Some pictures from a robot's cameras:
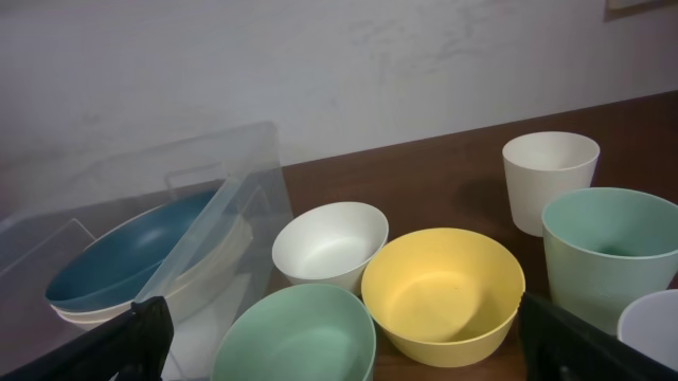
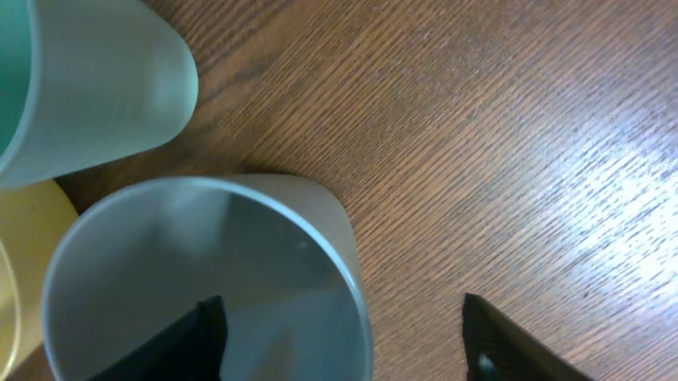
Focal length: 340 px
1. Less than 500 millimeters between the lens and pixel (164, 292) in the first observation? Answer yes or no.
yes
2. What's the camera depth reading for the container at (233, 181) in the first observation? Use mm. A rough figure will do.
310 millimeters
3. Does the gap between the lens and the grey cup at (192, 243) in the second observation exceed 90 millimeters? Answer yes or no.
yes
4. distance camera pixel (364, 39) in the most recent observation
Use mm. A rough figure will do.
139 millimeters
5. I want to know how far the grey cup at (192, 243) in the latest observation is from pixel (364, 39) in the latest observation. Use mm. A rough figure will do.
105 millimeters
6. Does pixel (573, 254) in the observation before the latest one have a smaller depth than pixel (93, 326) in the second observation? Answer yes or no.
no
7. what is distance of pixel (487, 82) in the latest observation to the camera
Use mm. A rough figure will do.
136 millimeters
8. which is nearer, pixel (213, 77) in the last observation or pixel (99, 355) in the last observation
pixel (99, 355) in the last observation
